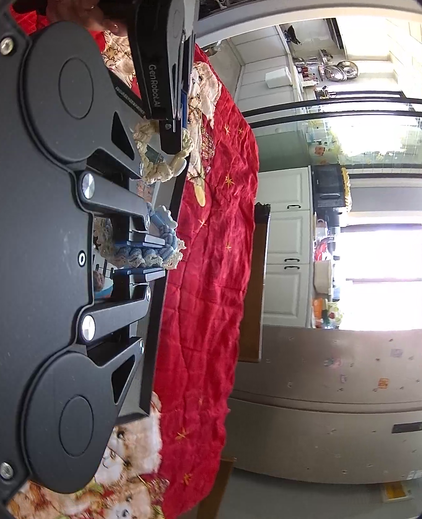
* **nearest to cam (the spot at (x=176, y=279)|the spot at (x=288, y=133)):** the spot at (x=176, y=279)
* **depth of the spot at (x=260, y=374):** 1.17 m
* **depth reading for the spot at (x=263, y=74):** 2.40 m
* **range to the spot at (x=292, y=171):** 1.97 m
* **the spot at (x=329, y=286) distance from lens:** 1.64 m
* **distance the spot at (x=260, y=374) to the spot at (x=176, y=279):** 1.08 m
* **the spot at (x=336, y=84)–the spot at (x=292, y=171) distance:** 2.29 m
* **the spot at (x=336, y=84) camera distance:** 2.64 m
